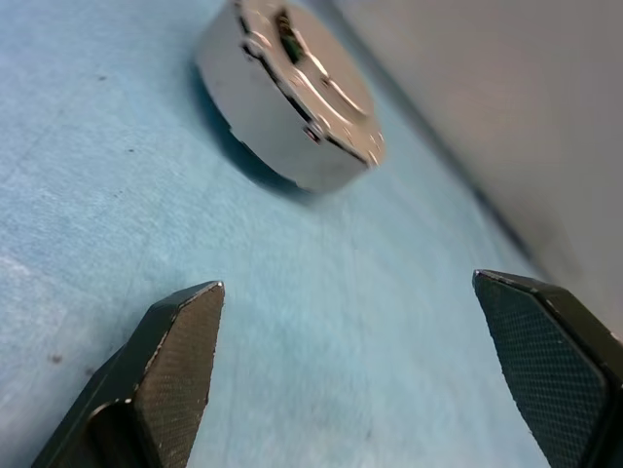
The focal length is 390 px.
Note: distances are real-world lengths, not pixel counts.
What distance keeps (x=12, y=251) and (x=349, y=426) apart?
0.370 feet

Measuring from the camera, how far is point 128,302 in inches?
3.74

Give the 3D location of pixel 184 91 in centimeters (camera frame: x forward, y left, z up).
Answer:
(14.5, 4.9, 5.6)

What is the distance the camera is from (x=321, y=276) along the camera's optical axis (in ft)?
0.53

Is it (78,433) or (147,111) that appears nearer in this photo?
(78,433)

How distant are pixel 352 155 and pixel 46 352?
11.8cm

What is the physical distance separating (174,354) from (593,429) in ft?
0.24

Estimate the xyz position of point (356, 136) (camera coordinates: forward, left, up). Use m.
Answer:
(0.158, -0.018, 0.042)

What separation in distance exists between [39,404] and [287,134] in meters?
0.11

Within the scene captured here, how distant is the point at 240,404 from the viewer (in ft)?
0.34

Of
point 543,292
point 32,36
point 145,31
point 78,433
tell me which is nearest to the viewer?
point 78,433

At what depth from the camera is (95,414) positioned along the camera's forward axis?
0.06 meters

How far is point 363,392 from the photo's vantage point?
5.80 inches

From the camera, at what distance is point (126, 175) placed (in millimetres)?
111

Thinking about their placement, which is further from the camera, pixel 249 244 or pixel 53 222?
pixel 249 244

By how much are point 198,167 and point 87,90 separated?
40mm

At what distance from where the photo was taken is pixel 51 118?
4.03 inches

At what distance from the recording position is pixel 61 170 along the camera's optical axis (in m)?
0.10

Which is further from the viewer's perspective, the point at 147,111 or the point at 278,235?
the point at 278,235

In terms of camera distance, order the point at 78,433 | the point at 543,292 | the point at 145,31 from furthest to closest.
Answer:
the point at 145,31
the point at 543,292
the point at 78,433

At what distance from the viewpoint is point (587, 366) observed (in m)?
0.06

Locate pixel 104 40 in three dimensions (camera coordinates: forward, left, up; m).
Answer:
(0.128, 0.070, 0.067)

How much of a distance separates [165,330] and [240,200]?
77 millimetres
